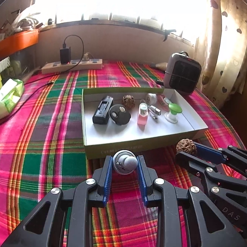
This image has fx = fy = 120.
The black case located at <103, 112> is how far from the camera? Roughly is fine.
21 centimeters

The spot at <50, 144> is how far from the camera? Roughly is fine.
17 centimeters

The USB adapter located at <154, 112> is how far from the camera? Roughly is fine.
25 centimeters

The plaid cloth located at <48, 133> is how far from the camera? Roughly is fine.
18 centimeters

The power strip located at <71, 65> is how far from the camera? Roughly is fine.
38 centimeters

The green-sided white box located at <139, 147> is how far from the camera? Roughly is fine.
17 centimeters

am i right that the black pouch located at <119, 115> is further from camera than the small grey-white round gadget located at <124, 164>
yes

Say the depth of the green-topped stand located at <173, 112>. Roughly is fine.
24 centimeters

